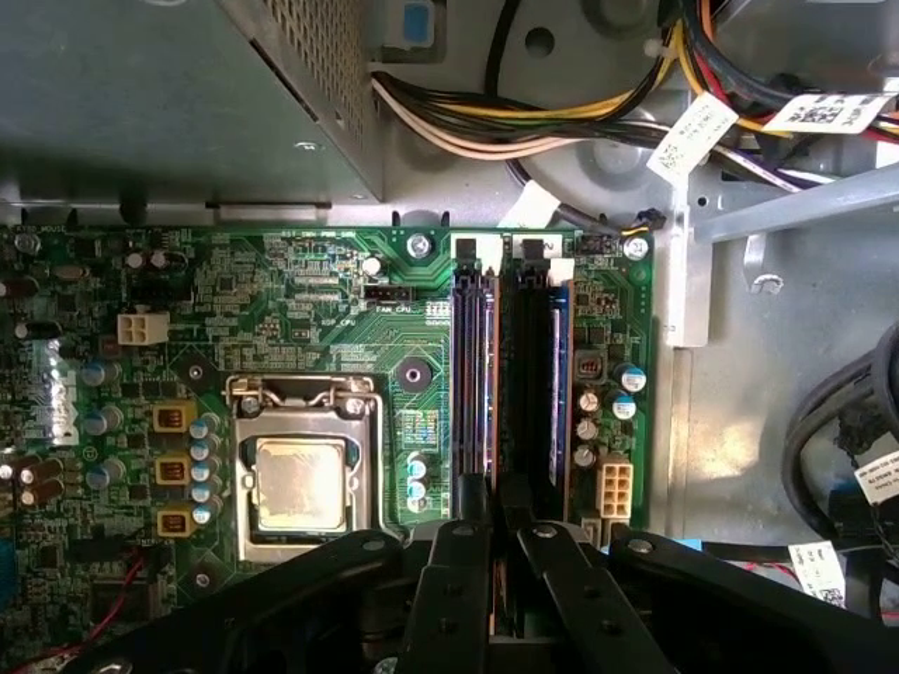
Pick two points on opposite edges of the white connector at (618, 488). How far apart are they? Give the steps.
True size ≈ 1.2 cm
Endpoints: (596, 488), (632, 488)
Size in the image = 632 − 596 = 36 px
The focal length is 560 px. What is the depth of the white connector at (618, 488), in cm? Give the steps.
Depth = focal length × true size / size in the image = 560 × 1.2 / 36 = 18.7 cm
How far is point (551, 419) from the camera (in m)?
0.160
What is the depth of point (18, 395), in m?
0.192
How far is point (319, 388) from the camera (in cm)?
18.9
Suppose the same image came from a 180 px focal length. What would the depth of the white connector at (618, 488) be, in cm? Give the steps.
Depth = focal length × true size / size in the image = 180 × 1.2 / 36 = 6.0 cm
